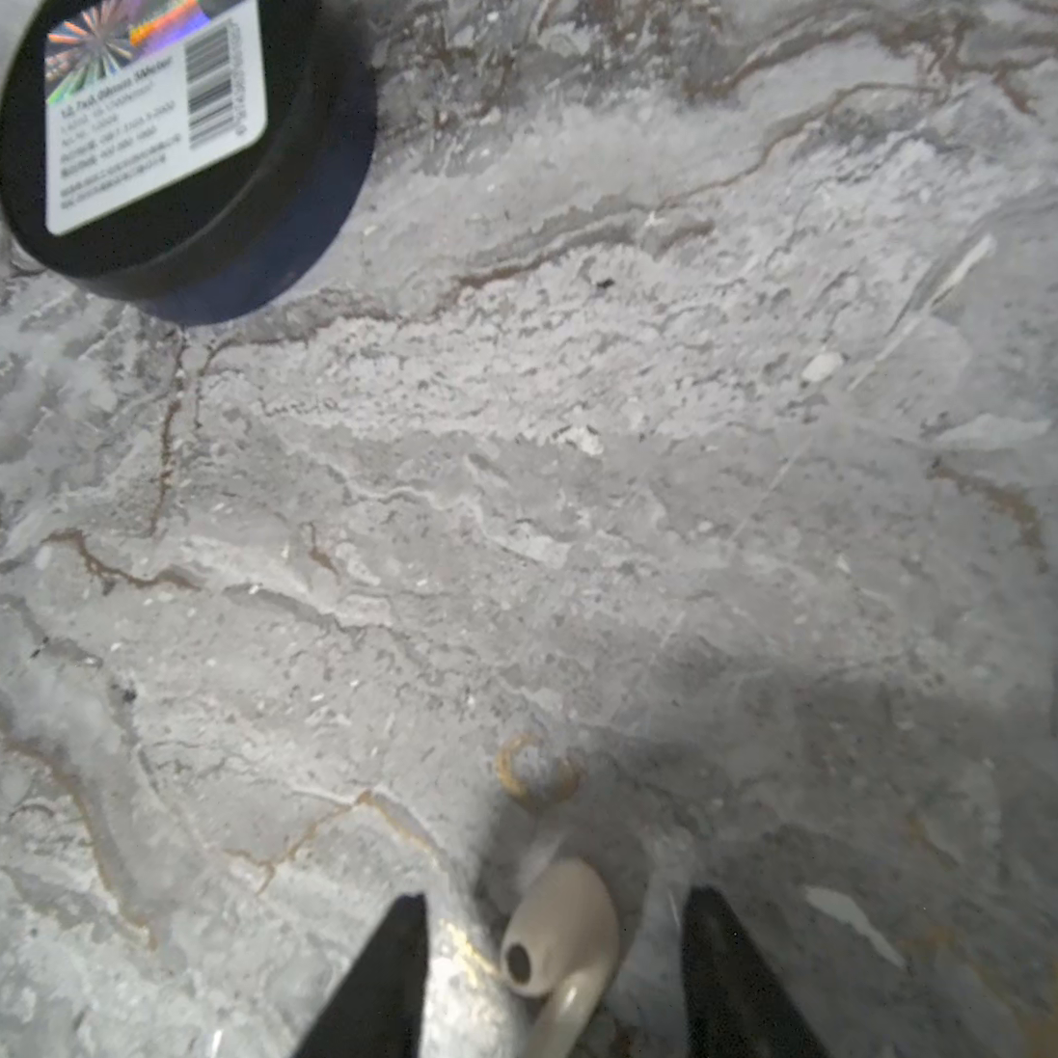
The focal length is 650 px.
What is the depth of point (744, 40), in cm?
11.9
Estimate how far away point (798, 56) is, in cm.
11.5
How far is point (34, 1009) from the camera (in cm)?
12.9
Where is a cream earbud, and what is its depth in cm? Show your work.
Position in the image: (560, 950)
Endpoints: (502, 943), (601, 996)
Span in pixels = sqrt((601 - 502)**2 + (996 - 943)**2) = 112 px
Actual span ~ 1.6 cm
Depth = focal length * actual span / span in pixels = 650 * 1.6 / 112 = 9.3 cm
